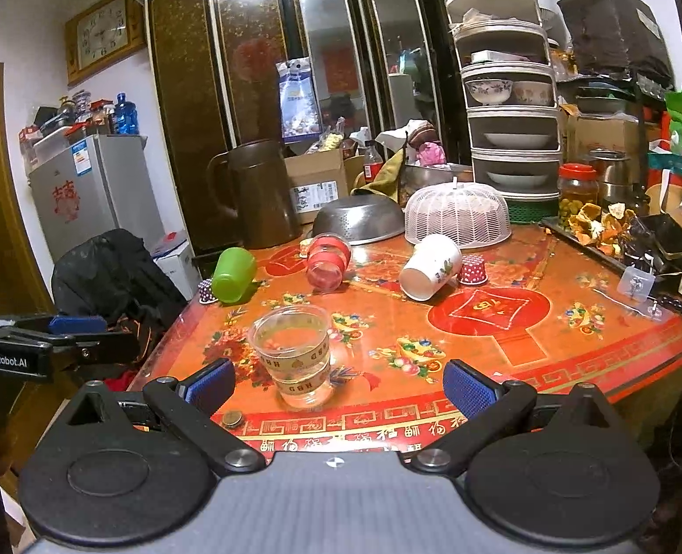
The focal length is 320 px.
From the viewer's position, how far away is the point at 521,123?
0.57 m

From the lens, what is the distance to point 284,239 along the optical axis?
0.78 meters

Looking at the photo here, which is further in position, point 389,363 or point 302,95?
point 302,95

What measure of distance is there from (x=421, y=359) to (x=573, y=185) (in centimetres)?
47.9

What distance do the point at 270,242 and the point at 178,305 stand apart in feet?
2.03

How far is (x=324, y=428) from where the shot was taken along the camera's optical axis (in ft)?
0.86

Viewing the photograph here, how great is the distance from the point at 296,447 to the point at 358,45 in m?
1.42

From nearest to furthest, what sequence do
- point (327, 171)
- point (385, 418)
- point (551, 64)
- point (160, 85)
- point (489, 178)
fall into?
point (385, 418), point (551, 64), point (489, 178), point (327, 171), point (160, 85)

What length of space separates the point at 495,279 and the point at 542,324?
128 millimetres

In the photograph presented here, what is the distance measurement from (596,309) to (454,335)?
206mm

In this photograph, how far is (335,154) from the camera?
839 millimetres

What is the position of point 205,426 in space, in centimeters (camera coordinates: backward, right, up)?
(-6.5, -3.1, -3.4)

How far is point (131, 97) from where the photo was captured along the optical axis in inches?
57.71

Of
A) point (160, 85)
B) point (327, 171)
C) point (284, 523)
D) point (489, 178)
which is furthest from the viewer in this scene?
point (160, 85)

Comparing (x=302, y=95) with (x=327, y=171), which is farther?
(x=302, y=95)

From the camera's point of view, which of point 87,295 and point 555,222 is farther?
point 87,295

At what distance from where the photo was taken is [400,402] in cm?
27.5

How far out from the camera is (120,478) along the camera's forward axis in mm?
40

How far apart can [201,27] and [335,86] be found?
2.170 ft

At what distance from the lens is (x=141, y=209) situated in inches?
59.86

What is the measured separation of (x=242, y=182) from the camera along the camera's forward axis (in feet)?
2.35

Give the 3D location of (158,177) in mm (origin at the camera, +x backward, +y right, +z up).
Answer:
(-1703, -1103, 608)

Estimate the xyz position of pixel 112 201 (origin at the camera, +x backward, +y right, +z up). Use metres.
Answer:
(-1.208, -1.049, 0.353)
